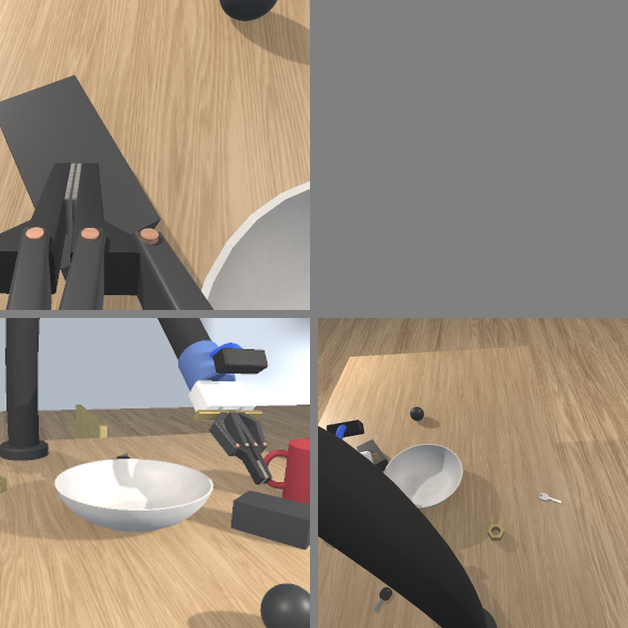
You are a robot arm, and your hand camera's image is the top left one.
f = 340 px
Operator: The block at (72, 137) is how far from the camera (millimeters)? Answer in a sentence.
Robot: The camera is separated from the block at (72, 137) by 166 mm.
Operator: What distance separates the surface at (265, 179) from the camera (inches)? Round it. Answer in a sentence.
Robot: Along the camera's viewing axis, the surface at (265, 179) is 9 in out.
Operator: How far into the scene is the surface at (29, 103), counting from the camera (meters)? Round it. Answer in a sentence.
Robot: The distance between the lens and the surface at (29, 103) is 0.17 m.
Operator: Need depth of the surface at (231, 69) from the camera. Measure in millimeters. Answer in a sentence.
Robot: The camera sees the surface at (231, 69) at a depth of 256 mm.
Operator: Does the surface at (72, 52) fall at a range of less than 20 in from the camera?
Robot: Yes
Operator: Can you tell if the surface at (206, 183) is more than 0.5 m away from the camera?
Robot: No
